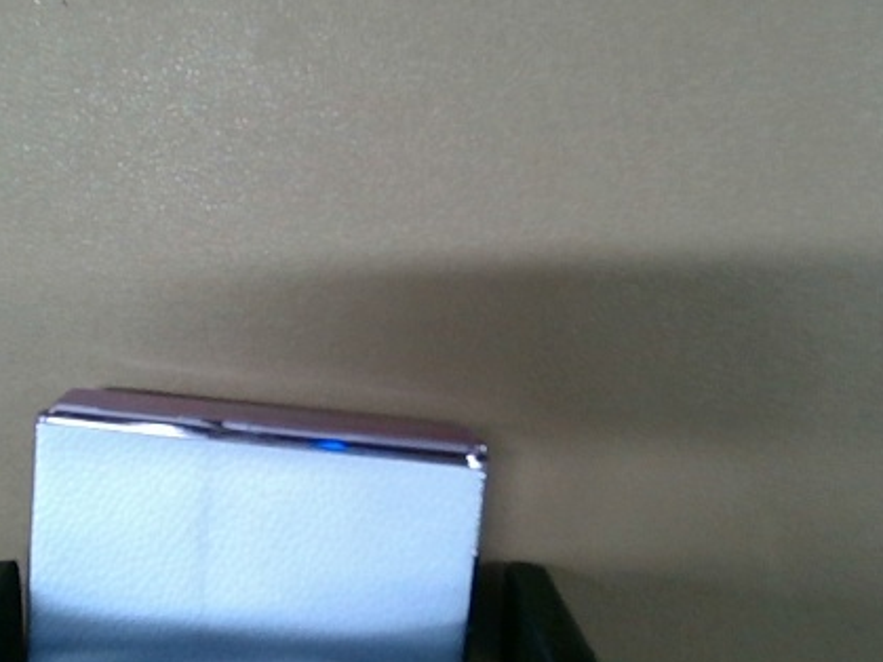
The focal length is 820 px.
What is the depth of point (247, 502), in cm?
12.9
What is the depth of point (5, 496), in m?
0.15
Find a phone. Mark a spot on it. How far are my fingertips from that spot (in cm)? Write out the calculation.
Where the fingertips would meet: at (269, 587), depth ≈ 16.4 cm
Phone: at (249, 572), depth ≈ 13.1 cm
Ahead = object depth - fingertip depth = 13.1 - 16.4 = -3.3 cm
Right of the fingertips ≈ -0.1 cm
Down from the fingertips ≈ -1.4 cm
Straight-line distance = sqrt(ahead^2 + right^2 + down^2) = sqrt((-3.3)^2 + (-0.1)^2 + (-1.4)^2) = 3.6 cm
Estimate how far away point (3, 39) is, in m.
0.14
